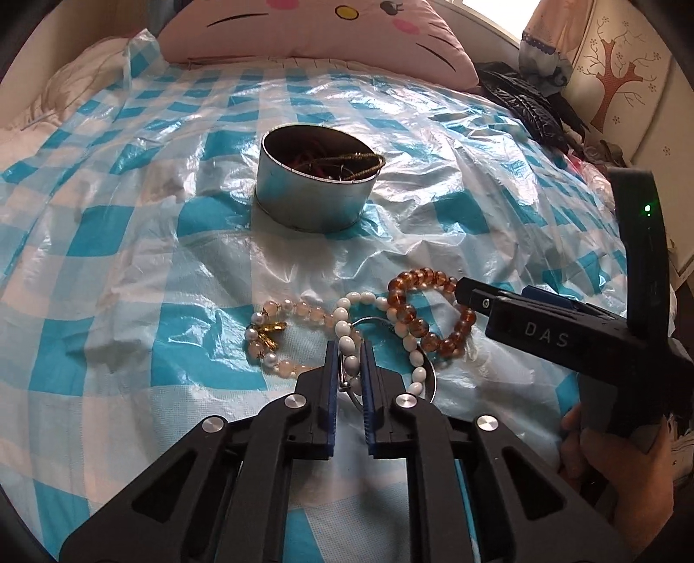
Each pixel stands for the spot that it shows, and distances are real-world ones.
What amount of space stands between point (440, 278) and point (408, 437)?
0.446ft

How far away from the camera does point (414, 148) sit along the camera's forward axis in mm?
303

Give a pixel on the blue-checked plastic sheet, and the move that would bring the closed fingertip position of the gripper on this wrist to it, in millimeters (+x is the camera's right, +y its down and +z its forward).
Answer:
[129, 242], offset (-158, -65, 18)

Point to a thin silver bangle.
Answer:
[430,376]

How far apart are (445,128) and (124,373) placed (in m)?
0.622

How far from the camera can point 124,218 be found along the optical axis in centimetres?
16.0

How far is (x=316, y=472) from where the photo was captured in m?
0.086

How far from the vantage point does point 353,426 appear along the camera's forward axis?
0.110 meters

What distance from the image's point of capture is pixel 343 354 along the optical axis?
0.419 ft

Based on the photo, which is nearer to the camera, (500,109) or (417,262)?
(417,262)

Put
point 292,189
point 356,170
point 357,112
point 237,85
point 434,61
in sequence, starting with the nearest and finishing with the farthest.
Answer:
point 292,189 → point 356,170 → point 357,112 → point 237,85 → point 434,61

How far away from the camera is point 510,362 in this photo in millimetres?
138

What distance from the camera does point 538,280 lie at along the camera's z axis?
0.224 meters

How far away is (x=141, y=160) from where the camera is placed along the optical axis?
0.198 m

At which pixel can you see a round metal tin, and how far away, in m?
[312, 195], 0.176 m

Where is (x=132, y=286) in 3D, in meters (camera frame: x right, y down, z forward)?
(-0.131, 0.002, 0.128)

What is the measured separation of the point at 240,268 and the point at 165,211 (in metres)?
0.091

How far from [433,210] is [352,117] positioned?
23.1 centimetres

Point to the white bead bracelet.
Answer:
(367, 297)

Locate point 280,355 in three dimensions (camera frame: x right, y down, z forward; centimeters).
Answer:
(-3.3, 3.8, 13.2)

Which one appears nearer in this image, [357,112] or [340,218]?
[340,218]

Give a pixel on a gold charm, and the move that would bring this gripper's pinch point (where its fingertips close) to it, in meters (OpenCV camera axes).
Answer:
[273,328], offset (-0.037, -0.011, 0.007)

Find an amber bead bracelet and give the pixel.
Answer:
(411, 312)
